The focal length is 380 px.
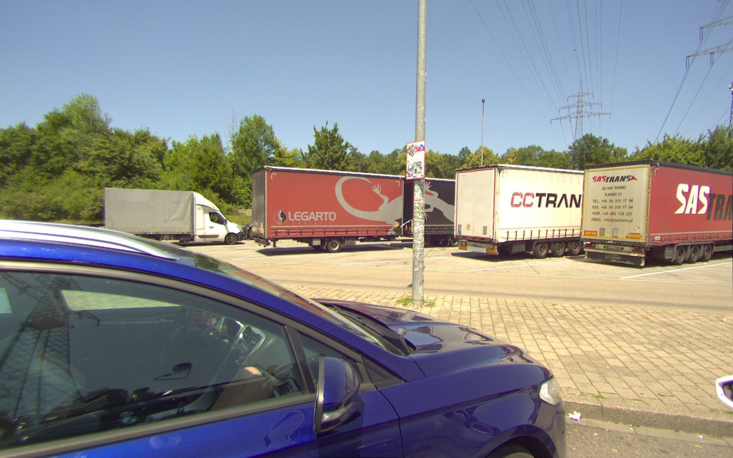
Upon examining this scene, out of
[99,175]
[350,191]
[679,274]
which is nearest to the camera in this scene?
[679,274]

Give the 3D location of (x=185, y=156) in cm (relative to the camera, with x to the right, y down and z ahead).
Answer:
(-1991, -783, 4072)

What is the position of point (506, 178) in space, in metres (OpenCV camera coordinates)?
(5.86, -2.21, 16.09)

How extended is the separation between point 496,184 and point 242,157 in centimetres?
3133

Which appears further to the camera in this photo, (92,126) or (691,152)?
(92,126)

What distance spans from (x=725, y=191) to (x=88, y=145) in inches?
2123

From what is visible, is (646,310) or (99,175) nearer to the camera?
(646,310)

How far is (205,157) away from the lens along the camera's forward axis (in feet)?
122

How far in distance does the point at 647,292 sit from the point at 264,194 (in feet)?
47.5

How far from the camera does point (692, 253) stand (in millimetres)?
16745

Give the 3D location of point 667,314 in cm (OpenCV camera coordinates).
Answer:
(474, 126, 597)

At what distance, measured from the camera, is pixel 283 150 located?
4311cm

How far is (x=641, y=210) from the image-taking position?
14.0 meters

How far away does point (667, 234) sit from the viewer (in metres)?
15.3

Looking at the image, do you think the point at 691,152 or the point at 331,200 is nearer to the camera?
the point at 331,200

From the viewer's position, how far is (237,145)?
45.1m

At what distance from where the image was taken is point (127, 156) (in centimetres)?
3662

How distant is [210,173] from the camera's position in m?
36.5

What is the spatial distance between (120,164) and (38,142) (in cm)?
990

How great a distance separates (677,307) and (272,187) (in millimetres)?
15025

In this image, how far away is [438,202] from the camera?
74.0 ft

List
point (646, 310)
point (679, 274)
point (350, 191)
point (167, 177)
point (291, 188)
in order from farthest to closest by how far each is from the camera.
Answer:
point (167, 177) > point (350, 191) > point (291, 188) > point (679, 274) > point (646, 310)

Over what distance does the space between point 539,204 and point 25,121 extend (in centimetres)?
5581
